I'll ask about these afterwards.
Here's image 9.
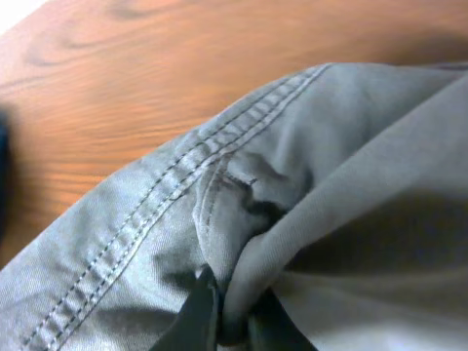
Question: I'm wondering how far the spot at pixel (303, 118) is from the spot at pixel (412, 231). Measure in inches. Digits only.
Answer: 3.1

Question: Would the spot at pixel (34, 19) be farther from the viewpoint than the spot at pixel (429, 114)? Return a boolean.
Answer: true

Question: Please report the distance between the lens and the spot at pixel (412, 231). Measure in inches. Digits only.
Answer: 6.2

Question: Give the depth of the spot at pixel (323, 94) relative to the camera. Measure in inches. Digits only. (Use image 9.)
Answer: 7.0

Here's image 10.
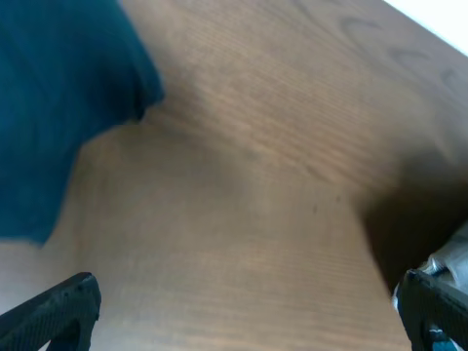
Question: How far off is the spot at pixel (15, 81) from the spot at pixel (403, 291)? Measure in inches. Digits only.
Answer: 8.7

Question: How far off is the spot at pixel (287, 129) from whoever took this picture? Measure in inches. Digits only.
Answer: 14.1

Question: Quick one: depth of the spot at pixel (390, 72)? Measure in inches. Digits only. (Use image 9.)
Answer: 6.7

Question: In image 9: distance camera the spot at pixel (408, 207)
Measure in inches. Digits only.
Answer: 6.2

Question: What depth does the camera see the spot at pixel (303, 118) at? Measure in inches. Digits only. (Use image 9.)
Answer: 6.9

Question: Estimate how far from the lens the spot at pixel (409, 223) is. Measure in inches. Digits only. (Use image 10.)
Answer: 16.3

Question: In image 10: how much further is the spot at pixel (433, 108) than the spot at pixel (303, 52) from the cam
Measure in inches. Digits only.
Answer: 4.3

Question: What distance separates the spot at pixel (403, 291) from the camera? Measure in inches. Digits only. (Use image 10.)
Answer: 3.6

